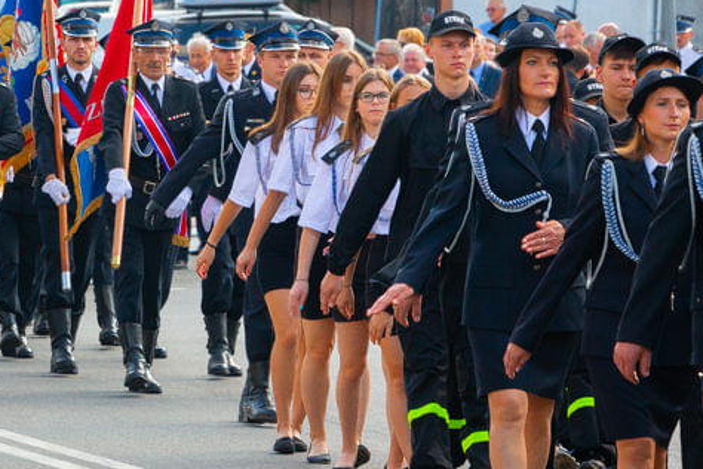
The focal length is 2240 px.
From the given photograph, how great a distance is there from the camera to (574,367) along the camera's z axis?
10.2 metres

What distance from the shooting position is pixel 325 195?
10.5 m

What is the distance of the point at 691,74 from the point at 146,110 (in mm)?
5859

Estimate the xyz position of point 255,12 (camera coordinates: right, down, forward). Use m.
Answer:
(-1.29, -2.99, 30.11)

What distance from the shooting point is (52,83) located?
581 inches

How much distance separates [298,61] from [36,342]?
199 inches

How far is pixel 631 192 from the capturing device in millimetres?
8103

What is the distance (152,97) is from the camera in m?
14.1

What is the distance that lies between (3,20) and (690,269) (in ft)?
33.8

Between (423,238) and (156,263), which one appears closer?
(423,238)

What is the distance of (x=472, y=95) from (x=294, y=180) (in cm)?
158

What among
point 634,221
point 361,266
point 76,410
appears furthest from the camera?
point 76,410

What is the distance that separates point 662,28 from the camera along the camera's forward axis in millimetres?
11922

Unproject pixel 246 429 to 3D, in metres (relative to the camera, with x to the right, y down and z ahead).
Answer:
(-0.55, 1.02, 11.79)

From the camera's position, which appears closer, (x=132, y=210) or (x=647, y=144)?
(x=647, y=144)

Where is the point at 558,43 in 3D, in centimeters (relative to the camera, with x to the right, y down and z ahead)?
(80, -73, 864)

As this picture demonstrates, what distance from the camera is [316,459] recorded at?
1081cm

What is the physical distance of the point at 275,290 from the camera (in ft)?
36.9

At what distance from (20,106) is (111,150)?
210 centimetres

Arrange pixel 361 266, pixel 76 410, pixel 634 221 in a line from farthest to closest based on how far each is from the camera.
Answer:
1. pixel 76 410
2. pixel 361 266
3. pixel 634 221

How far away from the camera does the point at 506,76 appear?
862cm

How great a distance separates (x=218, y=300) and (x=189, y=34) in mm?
15040

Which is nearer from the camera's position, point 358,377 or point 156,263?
point 358,377
